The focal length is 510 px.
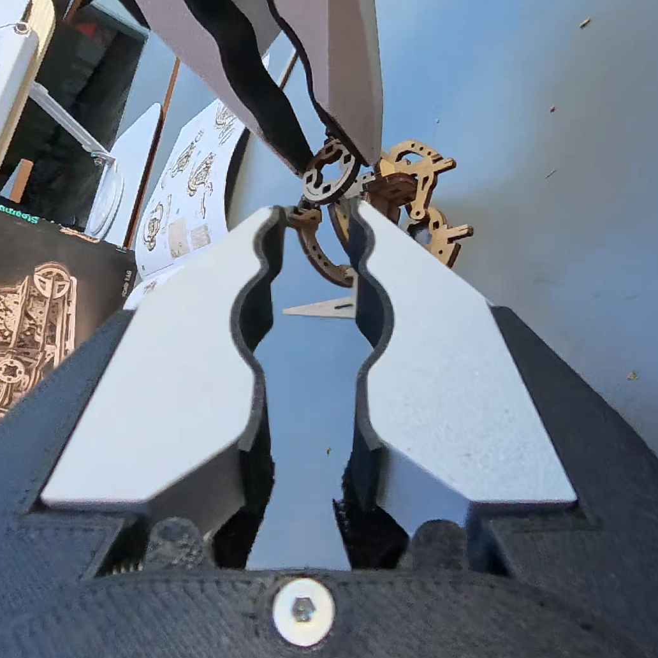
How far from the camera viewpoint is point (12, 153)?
169.98 inches

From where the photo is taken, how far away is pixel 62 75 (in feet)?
13.693

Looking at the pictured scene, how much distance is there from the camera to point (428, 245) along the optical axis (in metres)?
0.167

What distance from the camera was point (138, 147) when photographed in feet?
1.748

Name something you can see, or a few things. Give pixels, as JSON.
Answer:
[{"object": "small wooden ring", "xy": [331, 180]}]

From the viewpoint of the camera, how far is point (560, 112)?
0.158 metres

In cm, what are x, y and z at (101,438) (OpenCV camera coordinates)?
(-3.2, 1.4, 7.4)

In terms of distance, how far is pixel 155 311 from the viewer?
0.094m

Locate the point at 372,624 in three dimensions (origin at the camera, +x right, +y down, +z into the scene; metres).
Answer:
(0.004, 0.027, 0.054)

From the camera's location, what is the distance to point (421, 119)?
0.206m

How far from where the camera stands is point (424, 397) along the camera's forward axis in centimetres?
8.0
